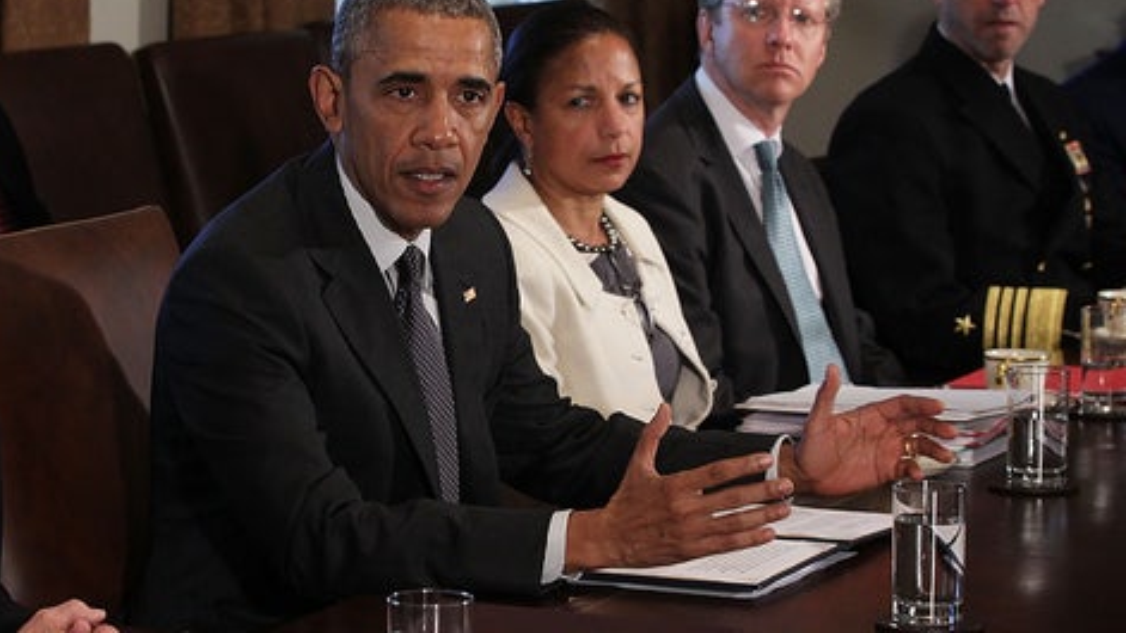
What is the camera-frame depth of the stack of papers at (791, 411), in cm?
618.7
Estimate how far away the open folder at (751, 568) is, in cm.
461.4
